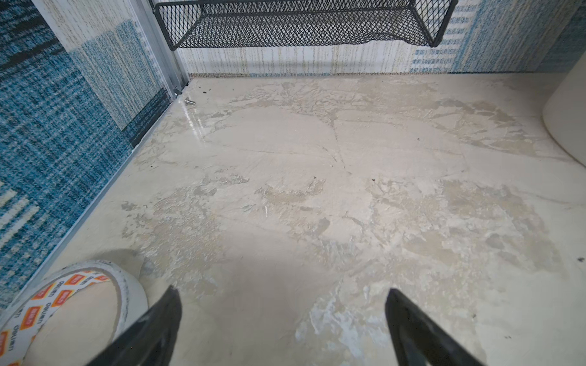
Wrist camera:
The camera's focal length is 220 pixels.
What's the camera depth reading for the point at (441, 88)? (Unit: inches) around 13.1 inches
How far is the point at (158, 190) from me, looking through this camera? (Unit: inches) around 9.1 inches
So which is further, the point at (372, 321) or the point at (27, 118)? the point at (27, 118)
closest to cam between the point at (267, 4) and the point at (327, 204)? the point at (327, 204)
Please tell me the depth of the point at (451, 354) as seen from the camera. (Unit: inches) around 2.5 inches
